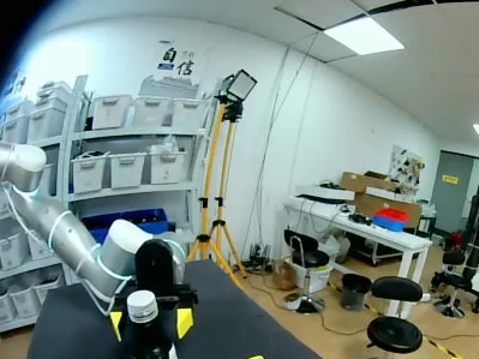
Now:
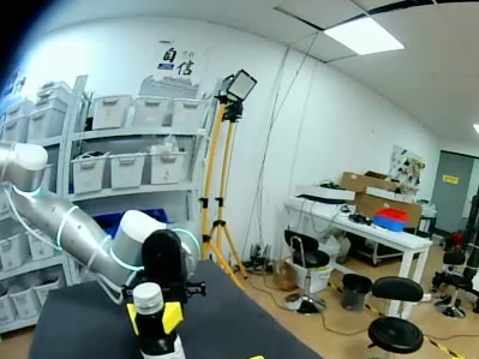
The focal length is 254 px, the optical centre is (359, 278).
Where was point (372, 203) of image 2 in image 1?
[372, 203]
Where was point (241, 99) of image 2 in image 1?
[241, 99]
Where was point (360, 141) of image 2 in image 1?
[360, 140]
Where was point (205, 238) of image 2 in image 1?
[205, 238]
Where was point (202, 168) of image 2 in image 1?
[202, 168]
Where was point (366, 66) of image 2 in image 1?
[366, 66]
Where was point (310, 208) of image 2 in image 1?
[310, 208]
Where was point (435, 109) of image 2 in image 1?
[434, 109]
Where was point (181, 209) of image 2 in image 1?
[181, 209]
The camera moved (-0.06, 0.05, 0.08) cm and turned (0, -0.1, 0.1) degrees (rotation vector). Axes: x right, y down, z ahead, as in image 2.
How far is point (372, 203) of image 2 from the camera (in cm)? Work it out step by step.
In image 1: (372, 203)
Lens distortion: small
Without the rotation = (372, 203) rotated by (0, 0.1, -0.1) degrees = (372, 203)
Parallax in x = 372 − 372 = 0 px, too small to triangulate
Estimated depth ≈ 291.2 cm
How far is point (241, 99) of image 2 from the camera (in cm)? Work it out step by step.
In image 1: (241, 99)
Lens distortion: too large to triangulate
Estimated depth ≈ 132.9 cm
